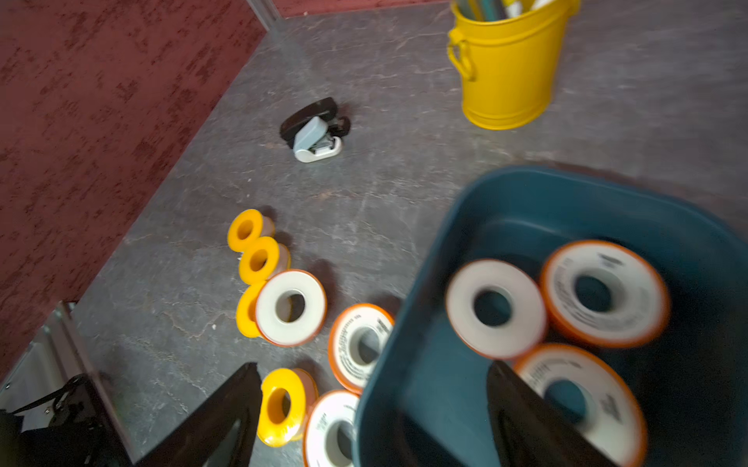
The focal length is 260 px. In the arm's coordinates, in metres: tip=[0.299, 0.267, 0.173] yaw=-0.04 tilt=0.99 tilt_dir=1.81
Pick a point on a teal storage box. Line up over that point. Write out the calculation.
Teal storage box: at (525, 201)
Where the gripper would land: (440, 377)
Offset right in the image ≈ 0.089 m
Offset up in the image ≈ 0.123 m
Image right, in the arm's axes = (cos(yaw), sin(yaw)) = (cos(-0.04), sin(-0.04)) = (0.999, -0.040)
Image up, in the arm's axes = (-sin(yaw), cos(yaw)) = (0.040, 0.999)
Move = offset right · image right + offset up · image up = 0.089 · (0.999, -0.040) + 0.123 · (0.040, 0.999) = (0.094, 0.119) m
New position = tip + move = (0.299, 0.267) + (0.094, 0.119) = (0.393, 0.386) m
Length of the move = √(0.094² + 0.119²) = 0.152 m
Already lined up (within 0.02 m)? 0.152 ≥ 0.02, so no
